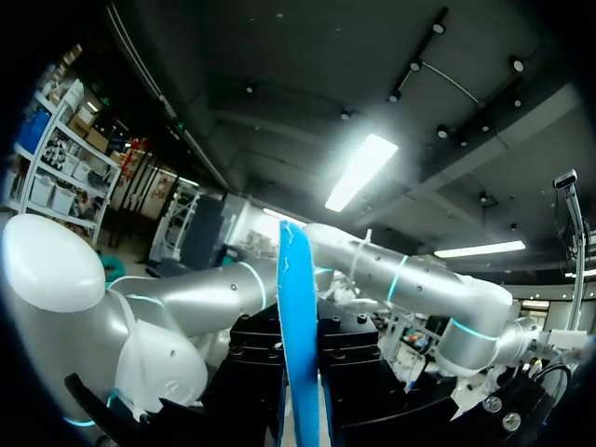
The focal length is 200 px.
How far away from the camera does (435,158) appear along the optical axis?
5.969 ft

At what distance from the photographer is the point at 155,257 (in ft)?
10.656

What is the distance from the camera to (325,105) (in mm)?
1910

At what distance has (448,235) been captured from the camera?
308.6 centimetres

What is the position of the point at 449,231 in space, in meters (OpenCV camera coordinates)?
(2.718, 0.045, 2.954)

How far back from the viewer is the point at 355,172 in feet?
6.487

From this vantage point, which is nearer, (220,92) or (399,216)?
(220,92)

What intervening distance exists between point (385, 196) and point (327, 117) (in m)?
1.555

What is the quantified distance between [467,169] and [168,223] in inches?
197.39

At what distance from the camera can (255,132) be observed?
2819 mm

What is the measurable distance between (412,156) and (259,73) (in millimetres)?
2066

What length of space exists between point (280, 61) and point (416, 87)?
4.460ft

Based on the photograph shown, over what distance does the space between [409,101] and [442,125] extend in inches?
16.35

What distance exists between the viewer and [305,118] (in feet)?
7.310

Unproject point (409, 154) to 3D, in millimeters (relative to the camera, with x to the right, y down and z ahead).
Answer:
(1261, -896, 1994)

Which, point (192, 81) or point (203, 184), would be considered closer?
point (192, 81)

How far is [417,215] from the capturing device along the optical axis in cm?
301.9

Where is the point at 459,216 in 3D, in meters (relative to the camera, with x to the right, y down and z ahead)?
(2.508, -0.202, 2.442)

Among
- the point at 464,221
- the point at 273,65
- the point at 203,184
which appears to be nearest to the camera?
the point at 273,65

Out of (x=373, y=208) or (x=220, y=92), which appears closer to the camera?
(x=220, y=92)

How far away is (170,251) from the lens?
3.395 metres

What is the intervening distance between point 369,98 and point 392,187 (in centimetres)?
149.6

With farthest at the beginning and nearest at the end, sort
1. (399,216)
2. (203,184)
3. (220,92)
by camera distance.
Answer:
(203,184) > (399,216) > (220,92)
